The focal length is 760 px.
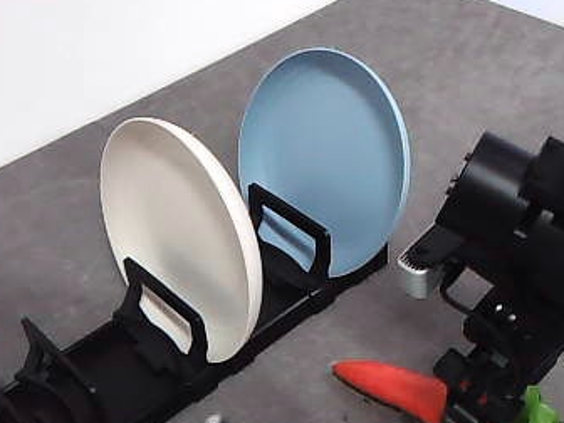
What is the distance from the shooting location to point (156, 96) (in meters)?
0.996

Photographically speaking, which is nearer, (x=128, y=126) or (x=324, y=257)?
(x=128, y=126)

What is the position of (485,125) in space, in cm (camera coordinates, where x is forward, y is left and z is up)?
(89.1, -23.7, 10.0)

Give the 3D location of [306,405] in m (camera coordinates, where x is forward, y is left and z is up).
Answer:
(0.607, -0.020, -0.157)

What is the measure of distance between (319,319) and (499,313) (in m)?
0.227

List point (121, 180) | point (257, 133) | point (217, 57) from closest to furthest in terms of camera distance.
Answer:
point (121, 180)
point (257, 133)
point (217, 57)

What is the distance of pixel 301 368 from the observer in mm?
637

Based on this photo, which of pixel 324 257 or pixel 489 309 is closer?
pixel 489 309

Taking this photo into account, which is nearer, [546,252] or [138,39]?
[546,252]

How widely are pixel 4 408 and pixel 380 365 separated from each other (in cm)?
28.4

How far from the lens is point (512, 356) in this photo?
0.482 m

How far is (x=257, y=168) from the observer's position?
2.408 feet

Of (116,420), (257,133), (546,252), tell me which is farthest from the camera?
(257,133)

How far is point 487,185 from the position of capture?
1.404 ft

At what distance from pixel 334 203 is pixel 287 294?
93mm

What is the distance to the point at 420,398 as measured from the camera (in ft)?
1.870

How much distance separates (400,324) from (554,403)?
146 millimetres

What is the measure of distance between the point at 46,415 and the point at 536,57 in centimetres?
74.2

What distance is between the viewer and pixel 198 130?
92.8cm

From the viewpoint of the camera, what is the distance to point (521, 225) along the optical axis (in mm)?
430

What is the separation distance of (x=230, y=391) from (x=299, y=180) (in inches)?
8.21

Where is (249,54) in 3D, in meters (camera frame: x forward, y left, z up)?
(1.060, 0.044, 0.211)

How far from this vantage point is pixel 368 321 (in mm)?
673
